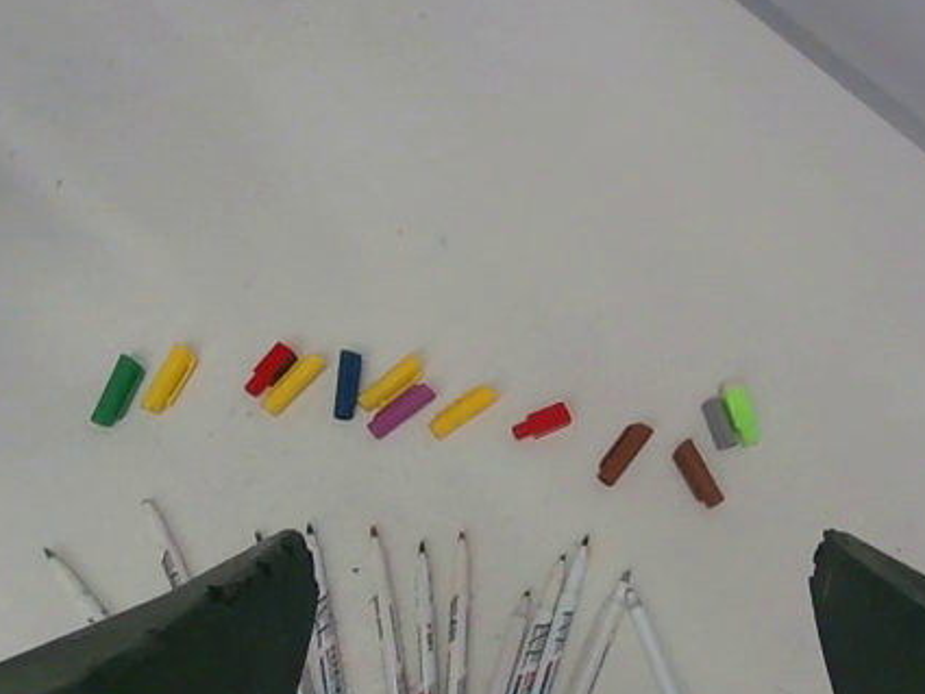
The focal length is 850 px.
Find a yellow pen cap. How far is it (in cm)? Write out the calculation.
Pixel: (305, 370)
Opposite edges: (266, 410), (322, 354)
Size in pixels = sqrt((322 - 266)^2 + (410 - 354)^2) = 79 px
True size ≈ 4.4 cm
Distance = focal length * true size / size in pixels = 850 * 4.4 / 79 = 47.3 cm
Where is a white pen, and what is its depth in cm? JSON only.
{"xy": [610, 614], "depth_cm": 46.3}
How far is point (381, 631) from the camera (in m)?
0.450
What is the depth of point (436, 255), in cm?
52.5
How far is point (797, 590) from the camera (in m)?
0.487
